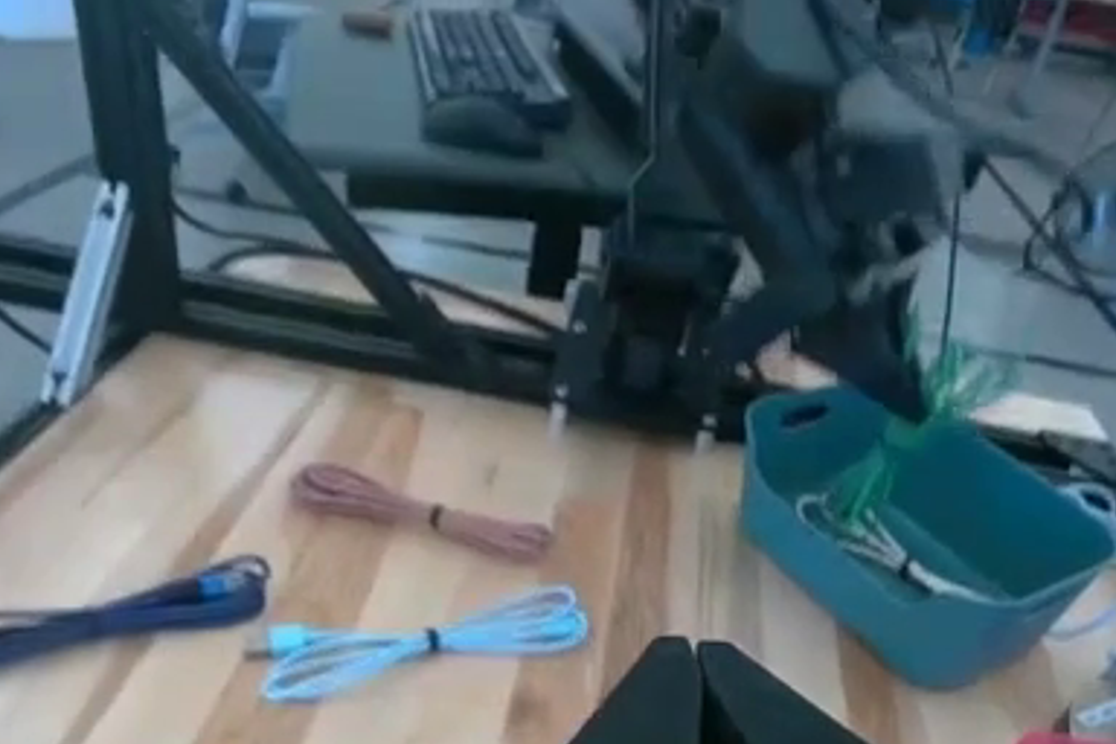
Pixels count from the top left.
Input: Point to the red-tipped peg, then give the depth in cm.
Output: No red-tipped peg in this image.
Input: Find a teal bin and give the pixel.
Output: [925, 542]
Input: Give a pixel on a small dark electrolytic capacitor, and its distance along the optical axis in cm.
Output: Not in the image.
